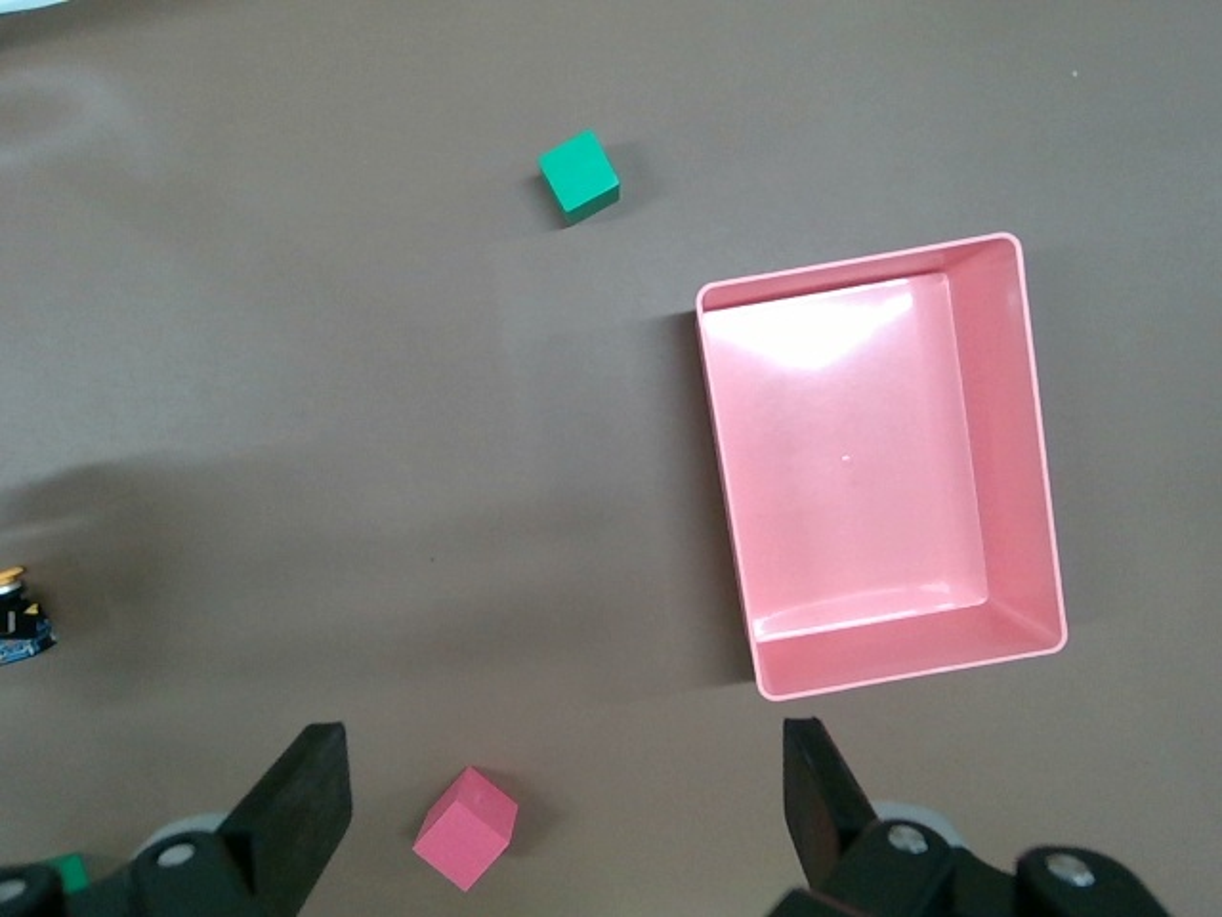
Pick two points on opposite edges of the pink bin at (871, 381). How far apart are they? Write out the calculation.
Actual span ≈ 25.0 cm
Opposite edges: (726, 493), (1043, 442)
Span in pixels = √((1043 - 726)² + (493 - 442)²) = 321 px
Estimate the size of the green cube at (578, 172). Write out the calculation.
Actual span ≈ 5.7 cm
Opposite edges: (564, 144), (597, 210)
Span in pixels = √((597 - 564)² + (210 - 144)²) = 74 px
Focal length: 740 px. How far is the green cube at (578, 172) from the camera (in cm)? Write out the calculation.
Distance = focal length × actual span / span in pixels = 740 × 5.7 / 74 = 57.0 cm
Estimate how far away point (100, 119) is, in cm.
62.0
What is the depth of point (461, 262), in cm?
63.2
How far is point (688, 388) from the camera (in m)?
0.643
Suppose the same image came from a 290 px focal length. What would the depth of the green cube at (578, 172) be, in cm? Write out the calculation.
Distance = focal length × actual span / span in pixels = 290 × 5.7 / 74 = 22.3 cm
